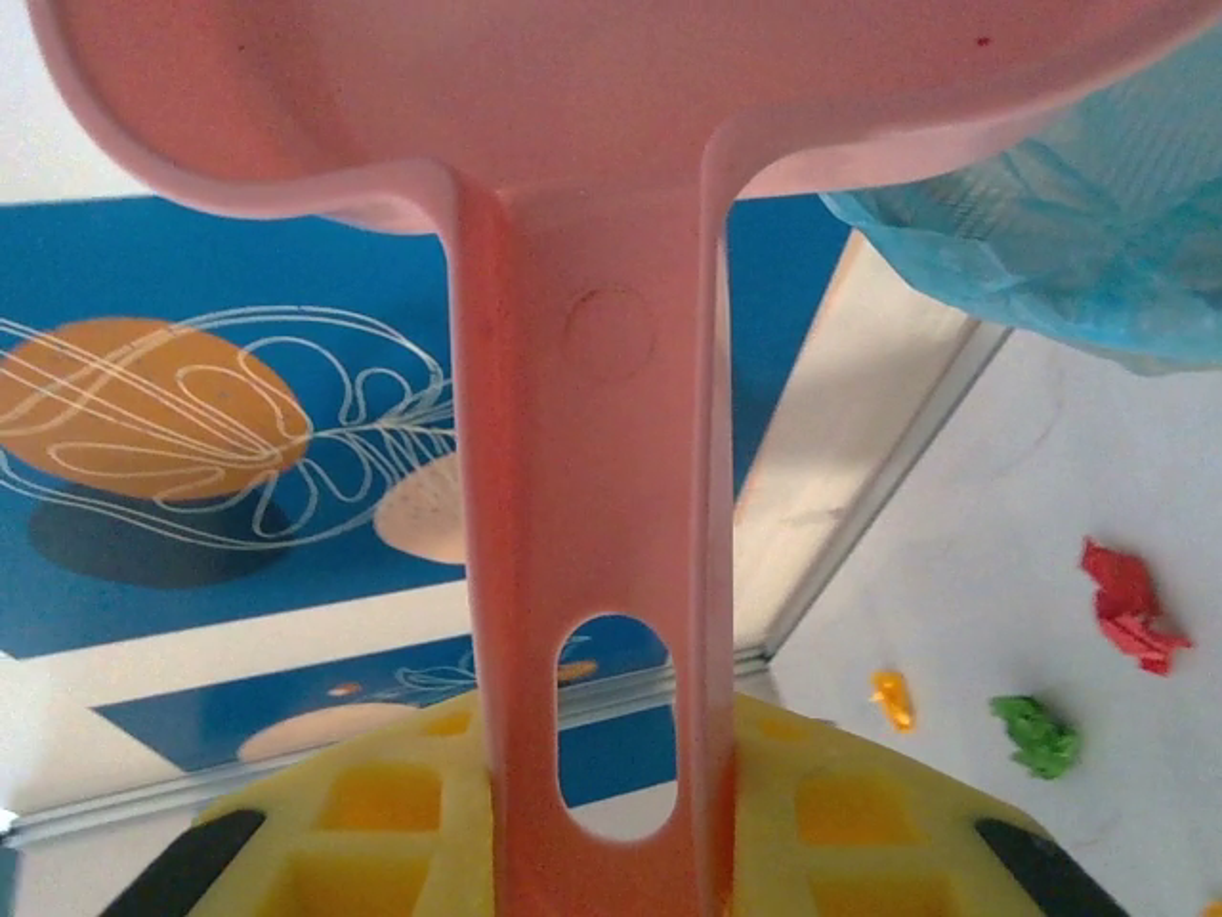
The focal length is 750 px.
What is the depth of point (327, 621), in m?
0.680
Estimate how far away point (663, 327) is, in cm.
7.4
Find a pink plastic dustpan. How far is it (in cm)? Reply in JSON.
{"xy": [575, 142], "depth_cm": 10.7}
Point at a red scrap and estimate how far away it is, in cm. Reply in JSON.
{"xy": [1131, 619], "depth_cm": 41.8}
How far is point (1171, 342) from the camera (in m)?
0.108
